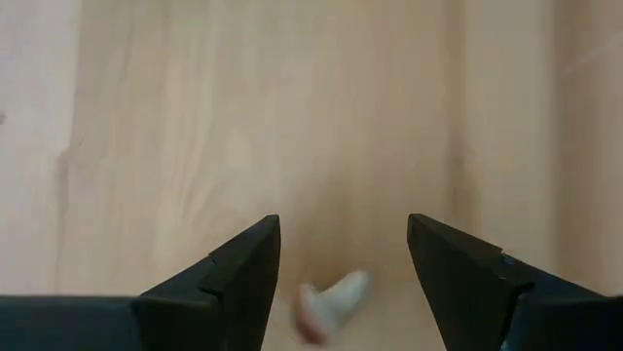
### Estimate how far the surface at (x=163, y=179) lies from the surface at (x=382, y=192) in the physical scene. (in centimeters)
10.7 centimeters

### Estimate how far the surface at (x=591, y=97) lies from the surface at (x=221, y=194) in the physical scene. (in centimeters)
18.7 centimeters

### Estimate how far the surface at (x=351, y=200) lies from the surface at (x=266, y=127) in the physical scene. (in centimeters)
5.5 centimeters

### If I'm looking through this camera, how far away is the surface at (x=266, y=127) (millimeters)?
156 millimeters

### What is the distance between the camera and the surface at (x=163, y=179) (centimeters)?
15.5 centimeters

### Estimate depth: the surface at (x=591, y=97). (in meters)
0.153 meters

